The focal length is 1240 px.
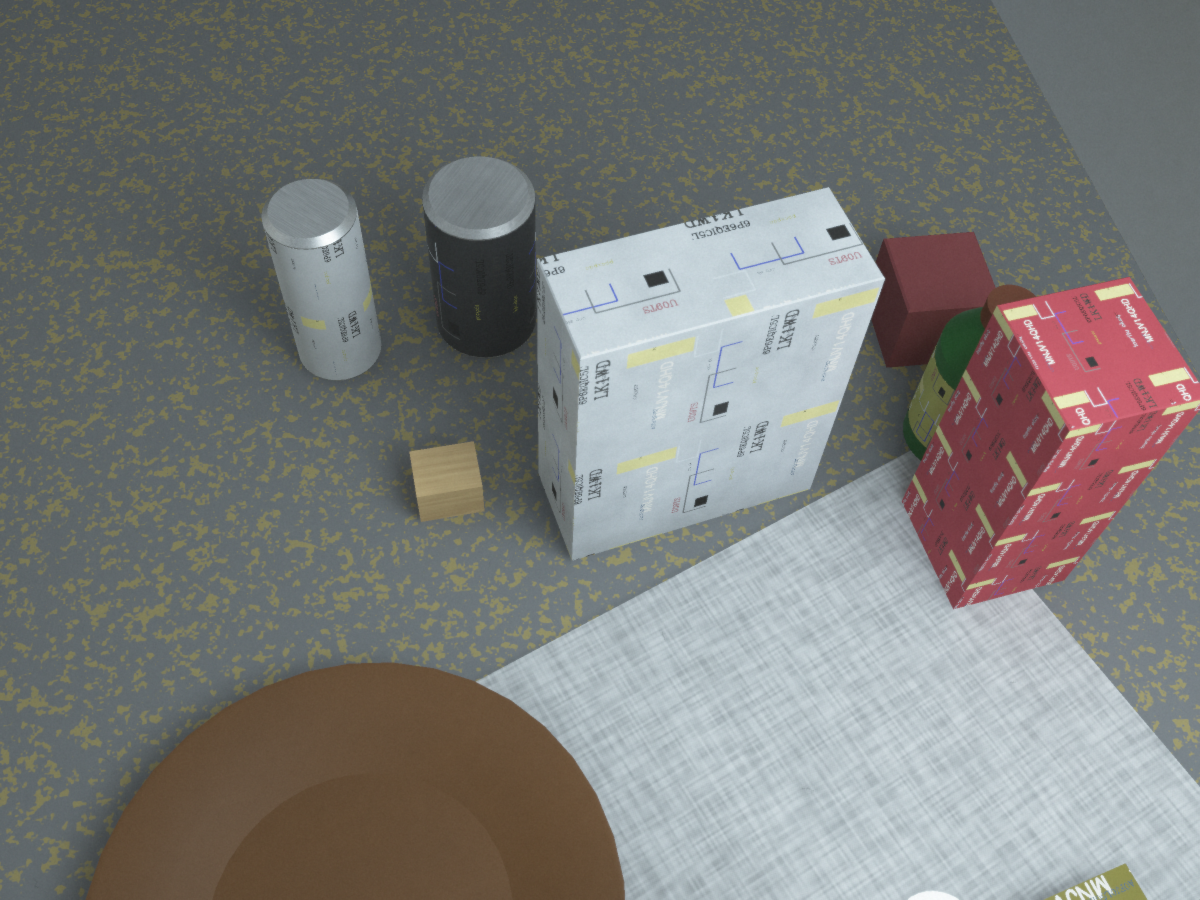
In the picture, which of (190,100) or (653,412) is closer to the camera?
(653,412)

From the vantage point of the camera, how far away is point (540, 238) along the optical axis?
0.871 m

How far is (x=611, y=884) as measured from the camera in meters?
0.617

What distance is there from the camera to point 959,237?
804 mm

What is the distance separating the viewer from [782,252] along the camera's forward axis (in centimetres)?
60.5

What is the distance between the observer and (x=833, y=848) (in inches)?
25.60

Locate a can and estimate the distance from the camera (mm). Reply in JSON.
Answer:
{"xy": [482, 255], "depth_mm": 724}

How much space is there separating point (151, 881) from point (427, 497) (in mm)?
247

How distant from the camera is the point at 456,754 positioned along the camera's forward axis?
65.9cm

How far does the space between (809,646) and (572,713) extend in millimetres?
141

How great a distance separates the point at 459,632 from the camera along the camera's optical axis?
27.96 inches

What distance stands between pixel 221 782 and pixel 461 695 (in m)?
0.130

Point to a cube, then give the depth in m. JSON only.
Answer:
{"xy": [926, 292], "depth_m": 0.779}

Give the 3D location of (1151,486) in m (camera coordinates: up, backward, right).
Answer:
(-0.023, -0.780, 0.346)

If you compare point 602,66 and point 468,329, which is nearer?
point 468,329

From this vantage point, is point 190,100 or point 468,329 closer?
point 468,329

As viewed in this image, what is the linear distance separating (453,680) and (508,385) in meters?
0.214

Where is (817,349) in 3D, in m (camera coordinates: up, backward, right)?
(0.051, -0.633, 0.111)

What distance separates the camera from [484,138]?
921mm
